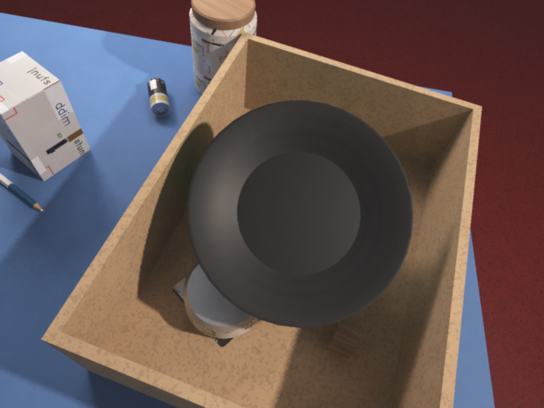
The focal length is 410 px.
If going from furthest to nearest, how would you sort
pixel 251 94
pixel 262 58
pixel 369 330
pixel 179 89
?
pixel 179 89 > pixel 251 94 > pixel 262 58 > pixel 369 330

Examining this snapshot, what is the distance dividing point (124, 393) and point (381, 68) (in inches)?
70.31

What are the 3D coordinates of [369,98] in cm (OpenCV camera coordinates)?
(12.2, -13.2, 51.5)

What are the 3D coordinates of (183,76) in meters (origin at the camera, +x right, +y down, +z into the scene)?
(-0.135, -0.196, 0.630)

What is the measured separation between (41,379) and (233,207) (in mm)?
246

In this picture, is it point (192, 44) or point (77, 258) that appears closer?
point (77, 258)

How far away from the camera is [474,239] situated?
1.424 metres

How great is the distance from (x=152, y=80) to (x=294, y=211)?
32.2cm

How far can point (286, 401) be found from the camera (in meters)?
0.401

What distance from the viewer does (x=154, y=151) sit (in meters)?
0.549

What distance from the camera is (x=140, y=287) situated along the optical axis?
43.8cm

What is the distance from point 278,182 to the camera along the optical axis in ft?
1.318

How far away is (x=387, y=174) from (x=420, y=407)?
0.671 ft

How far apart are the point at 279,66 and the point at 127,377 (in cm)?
39.1

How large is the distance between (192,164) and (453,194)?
28.8cm

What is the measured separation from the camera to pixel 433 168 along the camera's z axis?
22.11 inches

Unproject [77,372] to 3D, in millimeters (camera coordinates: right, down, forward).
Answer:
(-189, 164, 399)

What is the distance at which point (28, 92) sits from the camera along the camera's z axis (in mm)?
427

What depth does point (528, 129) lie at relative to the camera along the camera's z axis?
1.742 m

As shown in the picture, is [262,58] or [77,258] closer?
[77,258]

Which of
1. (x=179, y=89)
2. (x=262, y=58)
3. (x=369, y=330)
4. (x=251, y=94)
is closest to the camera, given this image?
(x=369, y=330)

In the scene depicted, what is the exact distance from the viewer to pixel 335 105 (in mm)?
541
